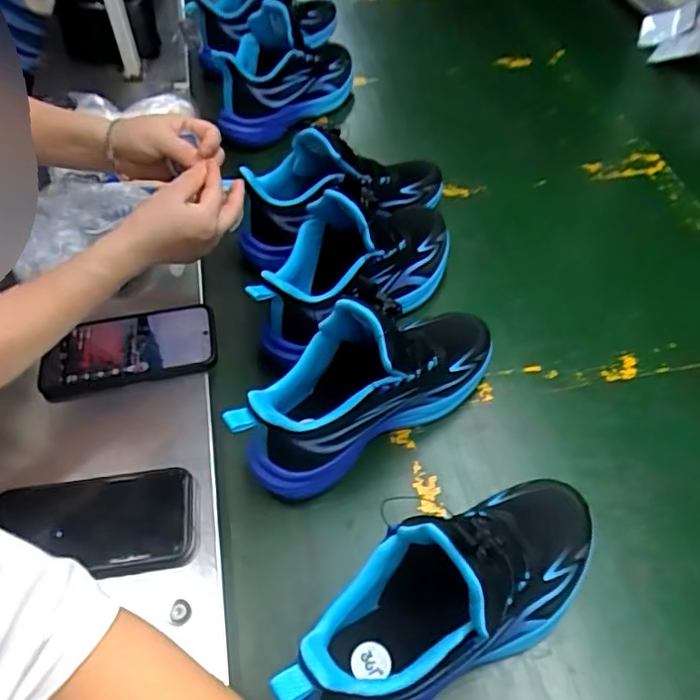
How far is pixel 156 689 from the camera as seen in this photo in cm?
25.9

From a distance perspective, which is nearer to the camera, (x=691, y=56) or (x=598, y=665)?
(x=598, y=665)

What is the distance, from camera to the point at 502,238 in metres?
0.73

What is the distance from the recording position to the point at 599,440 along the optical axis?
0.56m

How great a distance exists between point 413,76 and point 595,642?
0.85m

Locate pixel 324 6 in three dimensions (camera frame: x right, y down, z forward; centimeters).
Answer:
(-4.3, -57.8, 100.4)

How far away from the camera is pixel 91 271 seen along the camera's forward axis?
0.49 metres

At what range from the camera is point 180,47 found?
37.49 inches

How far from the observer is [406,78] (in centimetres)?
97.7

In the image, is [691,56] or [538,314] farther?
[691,56]

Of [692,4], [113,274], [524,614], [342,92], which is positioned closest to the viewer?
[524,614]

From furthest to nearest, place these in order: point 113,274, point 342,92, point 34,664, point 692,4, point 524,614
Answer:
point 692,4 > point 342,92 > point 113,274 > point 524,614 > point 34,664

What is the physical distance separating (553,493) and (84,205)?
575 millimetres

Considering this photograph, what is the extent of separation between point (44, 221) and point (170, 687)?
0.58m

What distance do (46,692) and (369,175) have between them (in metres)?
0.54

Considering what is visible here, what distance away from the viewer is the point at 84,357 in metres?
0.58

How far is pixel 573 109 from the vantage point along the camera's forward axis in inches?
36.80

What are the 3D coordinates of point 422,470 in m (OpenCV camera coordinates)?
(0.065, 0.107, 0.536)

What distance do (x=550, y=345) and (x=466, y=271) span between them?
12.7 cm

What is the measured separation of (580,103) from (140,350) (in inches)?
30.64

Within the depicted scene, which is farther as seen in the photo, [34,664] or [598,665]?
[598,665]

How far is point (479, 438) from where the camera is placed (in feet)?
1.85

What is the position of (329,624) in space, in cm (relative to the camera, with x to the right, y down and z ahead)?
(-1.3, 16.8, 36.9)
